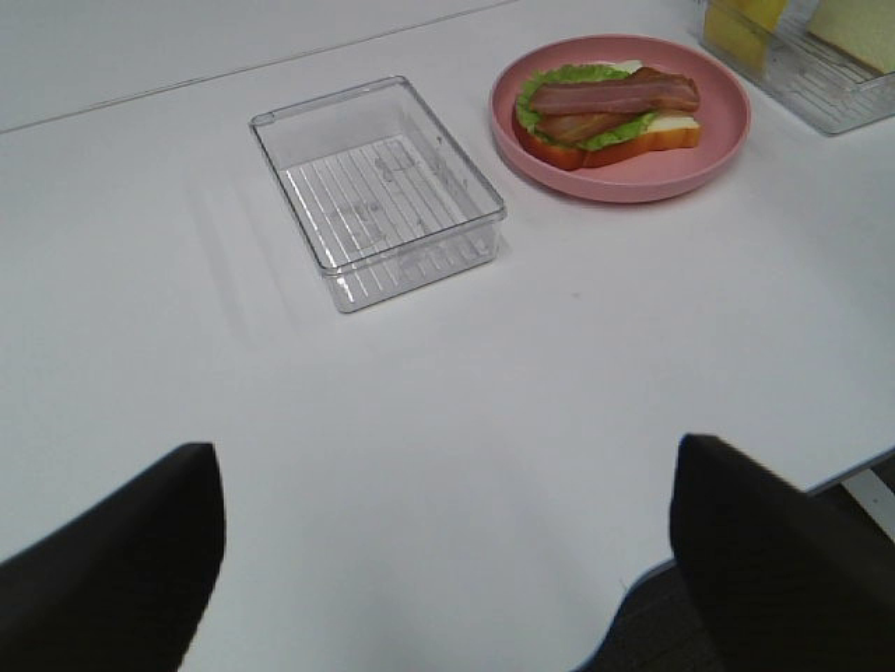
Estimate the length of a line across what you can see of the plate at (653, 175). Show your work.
Actual size ≈ 20.4 cm
Edges: (491, 119), (750, 119)
Apparent size = 750 - 491 = 259 px
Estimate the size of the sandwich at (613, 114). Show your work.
Actual size ≈ 14.7 cm
Edges: (513, 120), (693, 111)
Apparent size = √((693 - 513)² + (120 - 111)²) = 180 px
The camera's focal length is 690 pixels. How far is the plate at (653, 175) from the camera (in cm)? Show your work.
Distance = focal length · actual size / apparent size = 690 · 20.4 / 259 = 54.3 cm
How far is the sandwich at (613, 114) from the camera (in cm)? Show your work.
Distance = focal length · actual size / apparent size = 690 · 14.7 / 180 = 56.4 cm
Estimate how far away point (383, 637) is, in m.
0.336
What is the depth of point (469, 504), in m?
0.378
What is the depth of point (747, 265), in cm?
48.7
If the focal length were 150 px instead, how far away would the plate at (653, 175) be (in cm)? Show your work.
Distance = focal length · actual size / apparent size = 150 · 20.4 / 259 = 11.8 cm
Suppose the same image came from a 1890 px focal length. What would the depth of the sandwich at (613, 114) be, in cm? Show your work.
Distance = focal length · actual size / apparent size = 1890 · 14.7 / 180 = 154.3 cm
